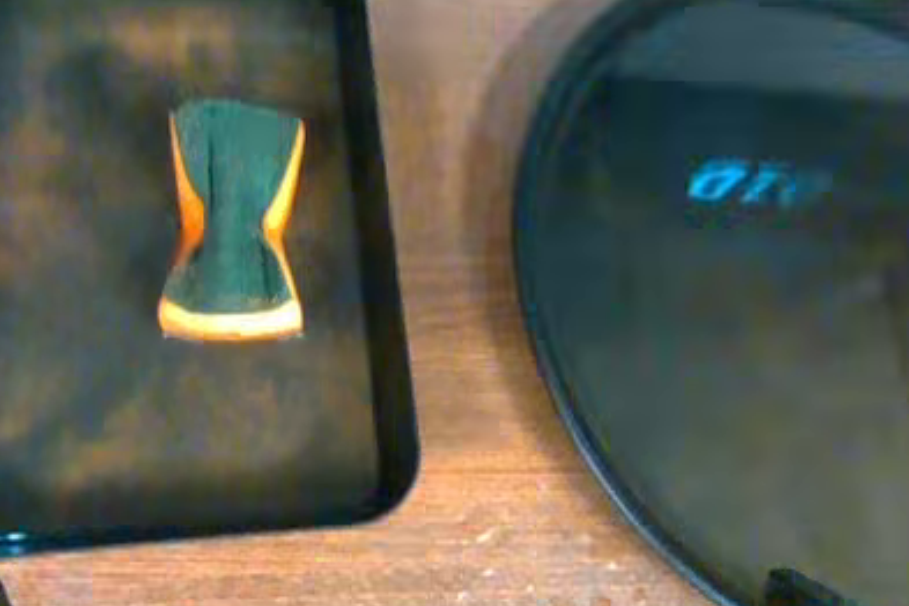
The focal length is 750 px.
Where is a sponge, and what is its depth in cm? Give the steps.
Position in the image: (232, 301)
Edges: (229, 341), (232, 103)
Apparent span = √((232 - 229)² + (341 - 103)²) = 238 px
Actual span ≈ 9.8 cm
Distance = focal length · actual span / apparent span = 750 · 9.8 / 238 = 30.9 cm
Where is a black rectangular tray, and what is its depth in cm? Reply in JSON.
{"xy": [61, 429], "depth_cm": 28.9}
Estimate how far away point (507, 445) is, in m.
0.314
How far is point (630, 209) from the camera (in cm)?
35.3
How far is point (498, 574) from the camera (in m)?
0.298
